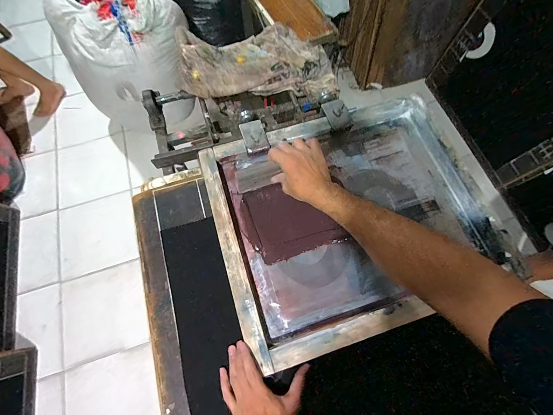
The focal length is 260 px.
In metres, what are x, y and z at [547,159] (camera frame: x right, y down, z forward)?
(1.209, -0.216, 1.141)

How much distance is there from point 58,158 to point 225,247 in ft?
5.269

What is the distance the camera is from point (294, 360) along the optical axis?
0.442 meters

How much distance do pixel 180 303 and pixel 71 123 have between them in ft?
5.608

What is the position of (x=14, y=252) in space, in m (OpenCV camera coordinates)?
(-1.367, 0.237, 1.327)

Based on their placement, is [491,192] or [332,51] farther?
[491,192]

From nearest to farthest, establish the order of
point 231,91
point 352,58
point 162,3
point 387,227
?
point 387,227 < point 231,91 < point 162,3 < point 352,58

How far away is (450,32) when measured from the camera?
134.6cm

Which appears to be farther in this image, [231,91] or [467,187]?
[231,91]

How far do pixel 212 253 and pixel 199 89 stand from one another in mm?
397

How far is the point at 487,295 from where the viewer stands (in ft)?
0.836

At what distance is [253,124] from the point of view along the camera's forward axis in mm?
593

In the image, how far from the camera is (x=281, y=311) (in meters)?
0.498

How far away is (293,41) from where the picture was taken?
668 mm

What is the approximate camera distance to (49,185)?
4.876 ft

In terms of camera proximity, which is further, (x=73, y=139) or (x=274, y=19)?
(x=73, y=139)

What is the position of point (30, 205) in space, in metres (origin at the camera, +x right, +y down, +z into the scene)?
(-1.374, -0.012, 1.425)

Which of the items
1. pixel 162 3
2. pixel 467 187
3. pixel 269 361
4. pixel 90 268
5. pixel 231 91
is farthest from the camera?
pixel 90 268

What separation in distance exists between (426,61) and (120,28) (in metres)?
1.567

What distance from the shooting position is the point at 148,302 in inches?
19.96

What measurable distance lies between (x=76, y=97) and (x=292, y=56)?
1.706 m

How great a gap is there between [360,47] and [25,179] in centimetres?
205.7

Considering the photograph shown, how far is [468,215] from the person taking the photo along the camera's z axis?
1.836ft
